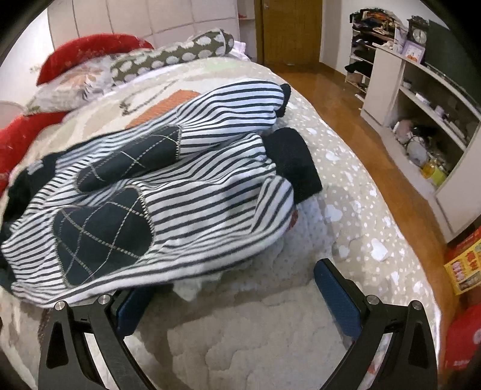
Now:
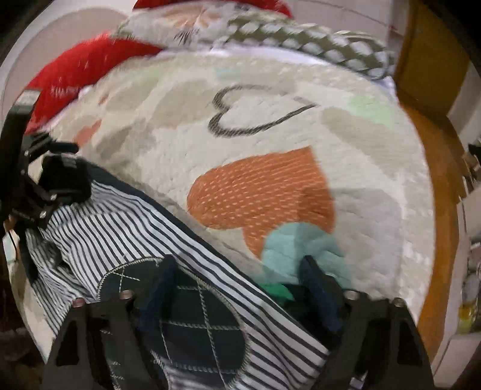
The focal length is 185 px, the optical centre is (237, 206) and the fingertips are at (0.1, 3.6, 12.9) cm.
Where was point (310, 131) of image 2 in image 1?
[179, 86]
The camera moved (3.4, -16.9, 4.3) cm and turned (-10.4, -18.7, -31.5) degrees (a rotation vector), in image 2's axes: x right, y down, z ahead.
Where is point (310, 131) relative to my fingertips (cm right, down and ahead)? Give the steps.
In image 1: (179, 86)
Lens distortion: too large to triangulate
Depth: about 16.7 cm
Right of the camera: about 7.5 cm
Down from the camera: about -7.7 cm
From the fingertips = (right, down, depth) - fingertips = (7.5, -7.7, 16.7) - (0.1, 3.6, 12.9) = (7.4, -11.3, 3.8) cm
Is that point where the fingertips would close? no
